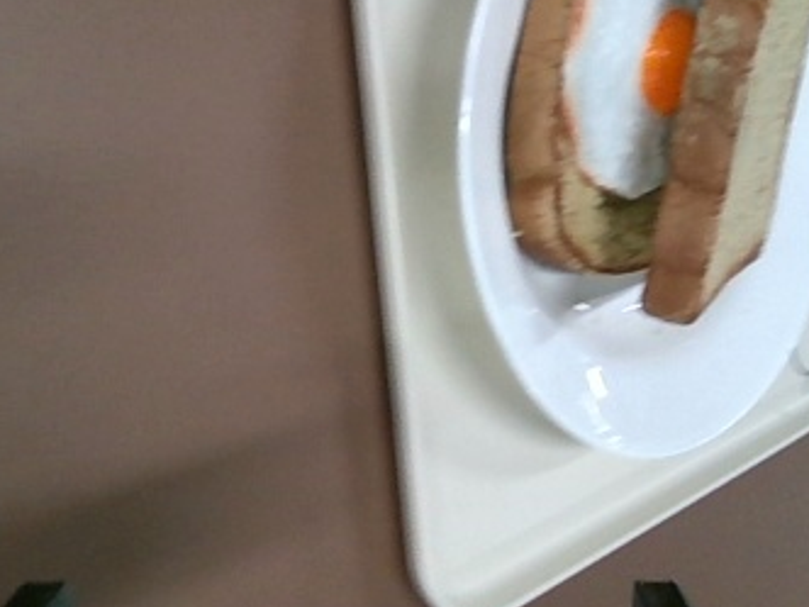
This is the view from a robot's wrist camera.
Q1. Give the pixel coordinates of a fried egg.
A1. (639, 52)

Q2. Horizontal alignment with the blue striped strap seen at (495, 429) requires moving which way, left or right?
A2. not in view

